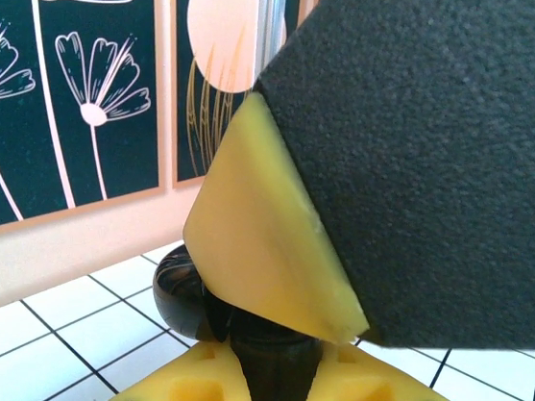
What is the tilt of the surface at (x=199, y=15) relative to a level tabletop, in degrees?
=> 90°
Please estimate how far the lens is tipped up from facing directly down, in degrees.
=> 71°
